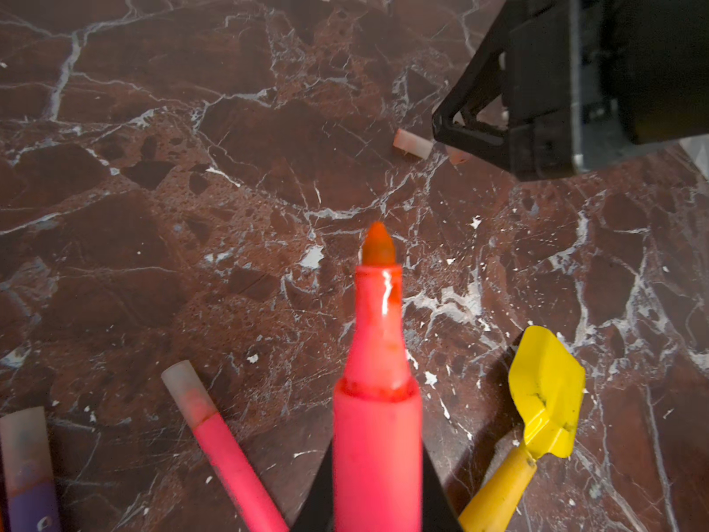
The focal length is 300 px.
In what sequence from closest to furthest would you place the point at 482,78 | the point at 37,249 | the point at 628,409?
1. the point at 482,78
2. the point at 37,249
3. the point at 628,409

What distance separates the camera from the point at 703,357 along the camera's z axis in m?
0.280

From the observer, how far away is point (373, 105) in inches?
11.68

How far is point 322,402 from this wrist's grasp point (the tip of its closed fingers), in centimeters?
11.8

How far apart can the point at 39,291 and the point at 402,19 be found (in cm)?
40.8

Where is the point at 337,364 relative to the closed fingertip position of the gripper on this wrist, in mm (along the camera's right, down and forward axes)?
(-18, 15, 119)

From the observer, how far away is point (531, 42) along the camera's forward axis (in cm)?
9.0

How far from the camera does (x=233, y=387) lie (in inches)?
7.77

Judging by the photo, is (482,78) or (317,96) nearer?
(482,78)

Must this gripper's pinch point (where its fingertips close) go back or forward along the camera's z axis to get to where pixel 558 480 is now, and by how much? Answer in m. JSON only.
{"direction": "back", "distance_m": 0.029}

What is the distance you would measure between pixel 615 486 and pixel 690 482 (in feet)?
0.275

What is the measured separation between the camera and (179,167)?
237mm

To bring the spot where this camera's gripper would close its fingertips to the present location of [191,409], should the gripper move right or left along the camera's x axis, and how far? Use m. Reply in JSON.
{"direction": "left", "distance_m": 0.099}

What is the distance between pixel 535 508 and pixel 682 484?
0.302m

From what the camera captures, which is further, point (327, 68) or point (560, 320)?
point (327, 68)

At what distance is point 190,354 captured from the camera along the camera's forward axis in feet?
0.653

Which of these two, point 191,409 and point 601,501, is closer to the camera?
point 191,409

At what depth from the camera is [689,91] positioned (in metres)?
0.079

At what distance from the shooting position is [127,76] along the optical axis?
0.253m

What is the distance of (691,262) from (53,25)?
66.3cm

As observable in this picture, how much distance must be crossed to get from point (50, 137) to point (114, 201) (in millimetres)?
63

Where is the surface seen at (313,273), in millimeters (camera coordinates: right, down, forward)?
(-30, 5, 231)

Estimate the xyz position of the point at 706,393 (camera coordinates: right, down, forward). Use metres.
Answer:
(0.349, 0.118, 0.267)

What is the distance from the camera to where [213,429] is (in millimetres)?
177

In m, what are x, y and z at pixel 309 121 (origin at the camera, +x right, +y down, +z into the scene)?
(-0.040, -0.122, 0.275)

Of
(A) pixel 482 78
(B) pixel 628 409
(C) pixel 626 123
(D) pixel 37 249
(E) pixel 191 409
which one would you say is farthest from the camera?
(B) pixel 628 409

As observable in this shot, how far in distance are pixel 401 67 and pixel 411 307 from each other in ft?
0.821
